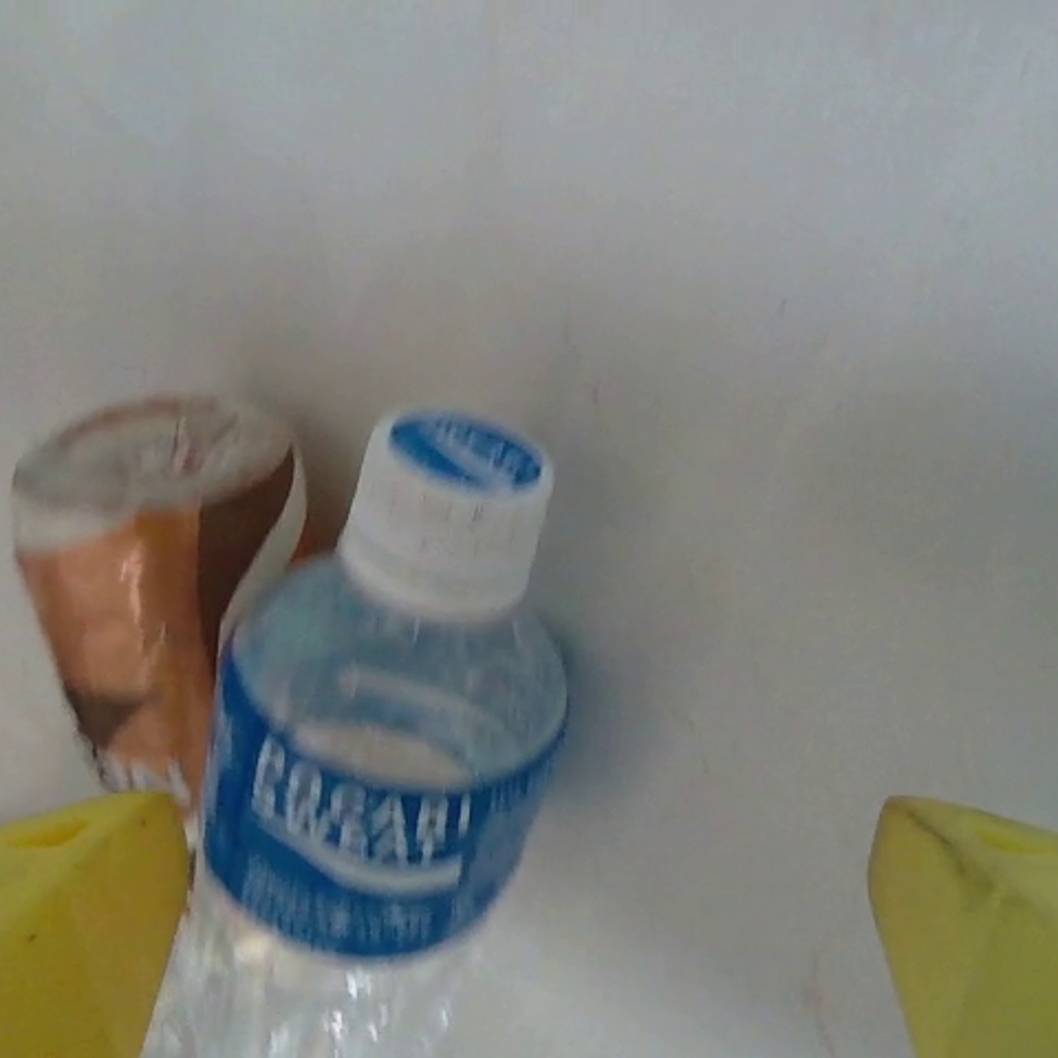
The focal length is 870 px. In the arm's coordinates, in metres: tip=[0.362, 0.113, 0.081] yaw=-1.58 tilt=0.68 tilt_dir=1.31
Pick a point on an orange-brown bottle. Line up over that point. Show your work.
Orange-brown bottle: pixel (148, 574)
Going straight down, the gripper lands at: (782, 633)
Gap right in the picture ~ -0.102 m
Gap up in the picture ~ 0.002 m
Picture right, in the arm's axes = (cos(yaw), sin(yaw)) = (cos(-1.58), sin(-1.58)) = (-0.009, -1.000)
Picture up, in the arm's axes = (-sin(yaw), cos(yaw)) = (1.000, -0.009)
Move = gap right * picture right + gap up * picture up = -0.102 * (-0.009, -1.000) + 0.002 * (1.000, -0.009) = (0.003, 0.102) m
Target = tip + move = (0.362, 0.113) + (0.003, 0.102) = (0.365, 0.215) m
Distance to move = sqrt(0.003**2 + 0.102**2) = 0.102 m
Lined up already (within 0.02 m)? 0.102 >= 0.02, so no
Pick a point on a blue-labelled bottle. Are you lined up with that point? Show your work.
Blue-labelled bottle: pixel (393, 739)
Going straight down, the gripper lands at: (782, 633)
Gap right in the picture ~ -0.038 m
Gap up in the picture ~ -0.009 m
Picture right, in the arm's axes = (cos(yaw), sin(yaw)) = (cos(-1.58), sin(-1.58)) = (-0.009, -1.000)
Picture up, in the arm's axes = (-sin(yaw), cos(yaw)) = (1.000, -0.009)
Move = gap right * picture right + gap up * picture up = -0.038 * (-0.009, -1.000) + (-0.009) * (1.000, -0.009) = (-0.009, 0.038) m
Target = tip + move = (0.362, 0.113) + (-0.009, 0.038) = (0.353, 0.151) m
Distance to move = sqrt((-0.009)**2 + 0.038**2) = 0.039 m
Lined up (within 0.02 m)? 0.039 >= 0.02, so no
